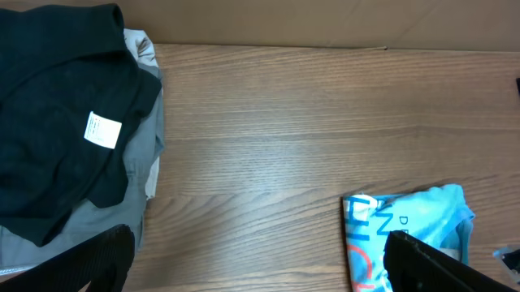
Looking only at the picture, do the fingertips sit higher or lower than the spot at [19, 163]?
lower
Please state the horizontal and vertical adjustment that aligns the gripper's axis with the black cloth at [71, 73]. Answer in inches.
left 7.2 in and up 1.0 in
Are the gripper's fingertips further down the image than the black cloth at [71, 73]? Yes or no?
yes
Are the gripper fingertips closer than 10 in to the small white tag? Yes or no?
yes
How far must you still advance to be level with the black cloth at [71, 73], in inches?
7.3 in
